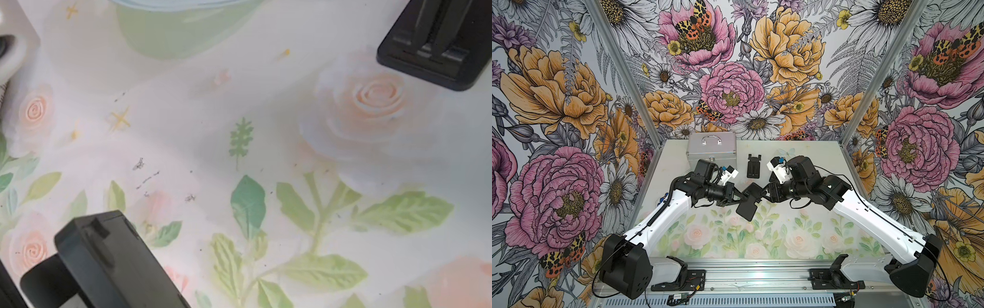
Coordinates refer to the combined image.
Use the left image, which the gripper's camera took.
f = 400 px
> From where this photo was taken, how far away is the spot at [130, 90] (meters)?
about 0.438 m
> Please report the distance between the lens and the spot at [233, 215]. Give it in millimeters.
about 362 mm
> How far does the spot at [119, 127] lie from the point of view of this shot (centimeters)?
about 42.6 cm
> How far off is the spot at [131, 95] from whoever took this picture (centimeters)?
about 43.5 cm
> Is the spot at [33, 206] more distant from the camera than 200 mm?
yes
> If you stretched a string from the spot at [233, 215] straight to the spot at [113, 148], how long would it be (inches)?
about 6.1 in
